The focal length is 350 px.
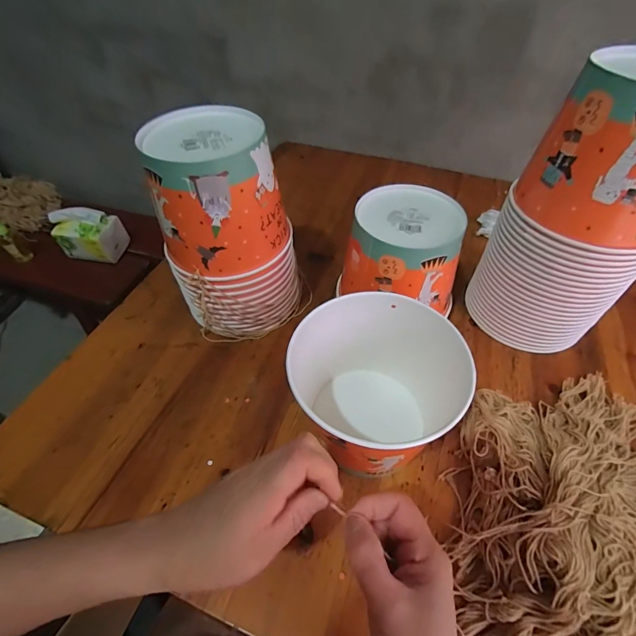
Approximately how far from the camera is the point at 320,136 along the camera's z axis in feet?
2.811

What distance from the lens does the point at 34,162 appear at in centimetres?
110.3

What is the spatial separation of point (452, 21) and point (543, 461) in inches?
28.16

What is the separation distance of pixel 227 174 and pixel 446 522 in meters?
0.405

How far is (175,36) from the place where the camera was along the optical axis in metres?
0.824

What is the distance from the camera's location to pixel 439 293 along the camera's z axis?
437 mm

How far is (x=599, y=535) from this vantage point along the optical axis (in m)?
0.307

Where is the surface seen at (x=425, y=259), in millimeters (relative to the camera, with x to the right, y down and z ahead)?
(120, -65, 390)

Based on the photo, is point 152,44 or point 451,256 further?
point 152,44

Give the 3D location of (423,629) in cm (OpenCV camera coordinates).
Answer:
(6.0, 17.8, 20.0)

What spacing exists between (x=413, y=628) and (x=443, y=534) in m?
0.162

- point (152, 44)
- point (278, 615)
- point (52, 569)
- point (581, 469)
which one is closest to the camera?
point (52, 569)

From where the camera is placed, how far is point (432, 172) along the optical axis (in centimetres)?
78.6

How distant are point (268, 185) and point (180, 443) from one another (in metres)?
0.309

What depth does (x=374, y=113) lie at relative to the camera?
76.6 cm

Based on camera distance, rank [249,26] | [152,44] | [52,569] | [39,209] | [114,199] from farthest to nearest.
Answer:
[114,199]
[39,209]
[152,44]
[249,26]
[52,569]

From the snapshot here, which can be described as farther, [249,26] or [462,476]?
[249,26]

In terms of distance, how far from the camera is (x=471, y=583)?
315 mm

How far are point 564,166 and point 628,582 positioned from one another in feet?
1.207

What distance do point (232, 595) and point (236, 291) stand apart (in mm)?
309

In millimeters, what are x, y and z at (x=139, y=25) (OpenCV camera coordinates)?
(-413, -679, 835)

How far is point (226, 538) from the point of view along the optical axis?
215 mm

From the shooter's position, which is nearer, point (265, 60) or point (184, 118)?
point (184, 118)
